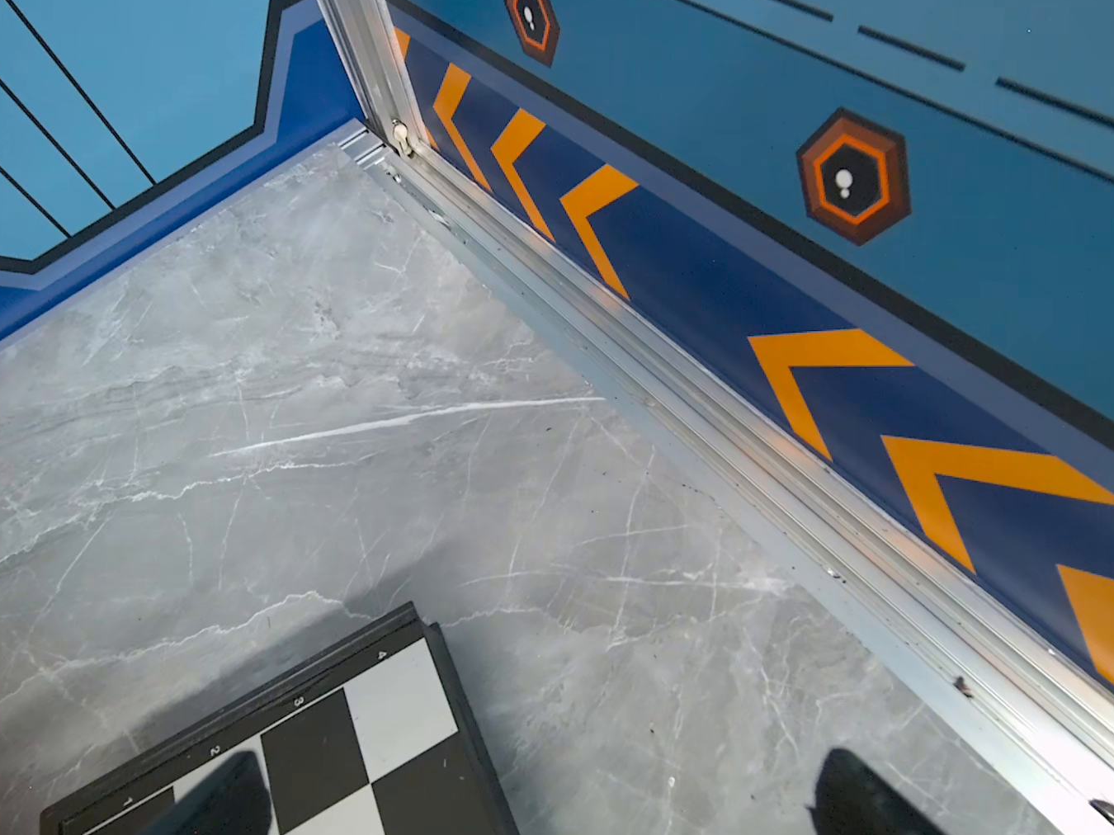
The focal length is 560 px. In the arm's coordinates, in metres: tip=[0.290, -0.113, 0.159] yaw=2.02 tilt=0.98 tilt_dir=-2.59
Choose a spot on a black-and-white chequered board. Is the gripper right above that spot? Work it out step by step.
Black-and-white chequered board: pixel (365, 796)
Spot straight below the gripper: (598, 793)
Error right in the image ≈ -0.083 m
Error up in the image ≈ -0.001 m
Image right, in the arm's axes = (cos(yaw), sin(yaw)) = (cos(2.02), sin(2.02)) = (-0.434, 0.901)
Image up, in the arm's axes = (-sin(yaw), cos(yaw)) = (-0.901, -0.434)
Move = error right * image right + error up * image up = -0.083 * (-0.434, 0.901) + (-0.001) * (-0.901, -0.434) = (0.037, -0.074) m
Goal = tip + move = (0.290, -0.113) + (0.037, -0.074) = (0.327, -0.187) m
Length of the move = sqrt(0.037^2 + (-0.074)^2) = 0.083 m
Lined up (within 0.02 m)? 0.083 >= 0.02, so no
